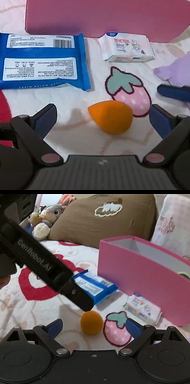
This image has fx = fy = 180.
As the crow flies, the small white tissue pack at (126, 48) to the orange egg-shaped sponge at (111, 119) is 0.119 m.
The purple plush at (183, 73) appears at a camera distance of 0.263 m.
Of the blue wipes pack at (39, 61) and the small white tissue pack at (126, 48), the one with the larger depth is the small white tissue pack.
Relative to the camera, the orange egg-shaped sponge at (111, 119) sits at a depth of 0.202 m.
